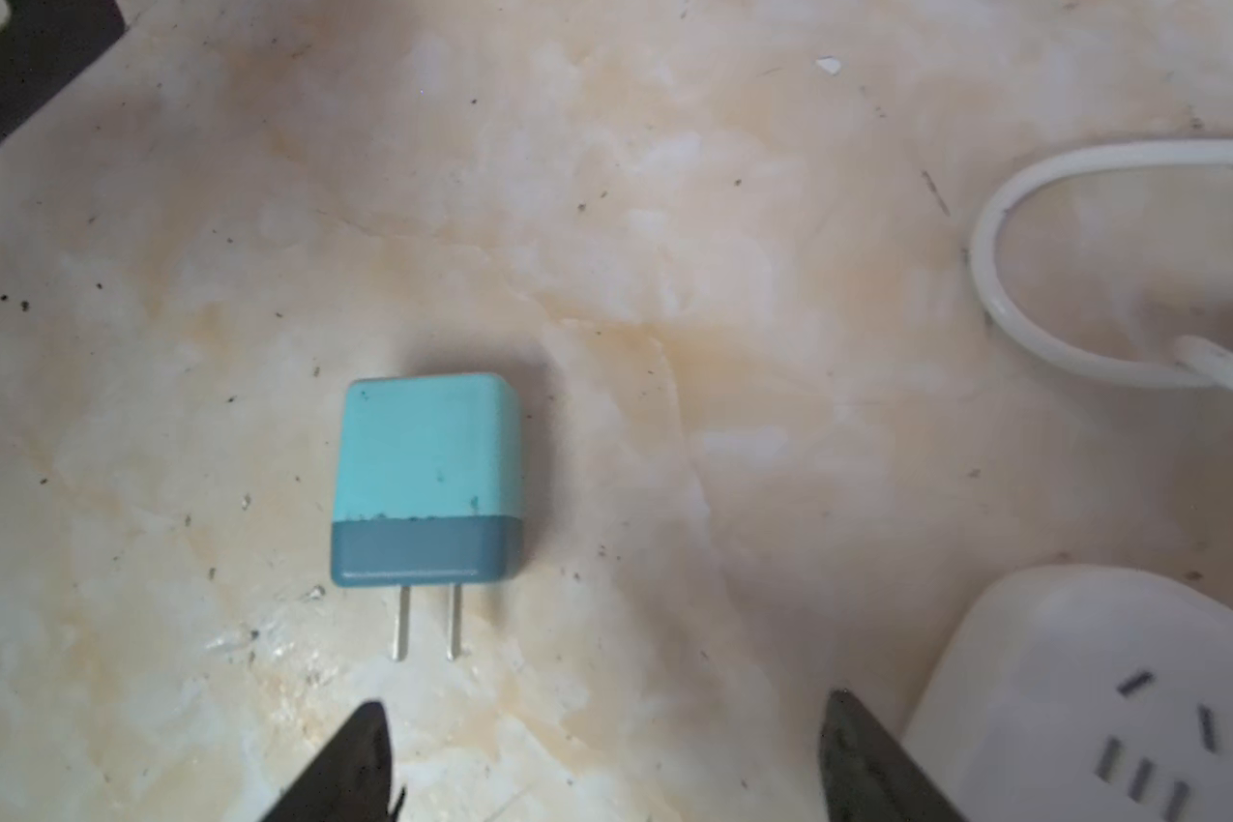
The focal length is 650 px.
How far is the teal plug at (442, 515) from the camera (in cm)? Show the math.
Physical span ≈ 4.4 cm
Endpoints: (332, 520), (524, 513)
Span in pixels = √((524 − 332)² + (520 − 513)²) = 192 px
Depth = focal length × physical span ÷ span in pixels = 650 × 4.4 ÷ 192 = 14.9 cm
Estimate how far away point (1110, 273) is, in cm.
17.2
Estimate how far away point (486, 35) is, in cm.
20.7
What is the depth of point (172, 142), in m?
0.208
